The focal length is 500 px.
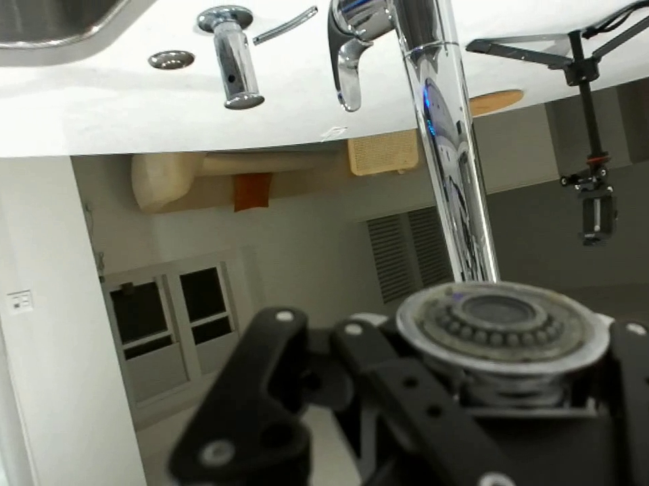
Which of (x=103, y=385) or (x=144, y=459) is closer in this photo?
(x=103, y=385)

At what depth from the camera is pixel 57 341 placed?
3.375 meters

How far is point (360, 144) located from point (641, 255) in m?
4.512

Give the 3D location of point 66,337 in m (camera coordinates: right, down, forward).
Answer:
(-1.671, 0.621, 3.413)

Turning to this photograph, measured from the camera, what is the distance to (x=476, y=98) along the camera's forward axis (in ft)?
3.637

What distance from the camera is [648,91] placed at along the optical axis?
527.5 centimetres

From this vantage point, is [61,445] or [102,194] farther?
[102,194]

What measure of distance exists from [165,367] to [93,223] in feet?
4.928

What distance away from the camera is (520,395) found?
0.095 meters

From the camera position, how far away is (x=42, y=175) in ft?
11.322

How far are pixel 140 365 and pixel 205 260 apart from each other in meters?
1.163

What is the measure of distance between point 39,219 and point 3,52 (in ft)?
10.866

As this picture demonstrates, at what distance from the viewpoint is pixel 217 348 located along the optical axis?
17.191 feet

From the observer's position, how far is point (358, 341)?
4.54 inches

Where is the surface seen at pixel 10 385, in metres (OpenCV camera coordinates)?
(-1.896, 0.866, 3.210)

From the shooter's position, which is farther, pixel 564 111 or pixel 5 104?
pixel 564 111

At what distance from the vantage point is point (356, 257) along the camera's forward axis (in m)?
6.641

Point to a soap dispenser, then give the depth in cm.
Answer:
(235,61), 45.7 cm
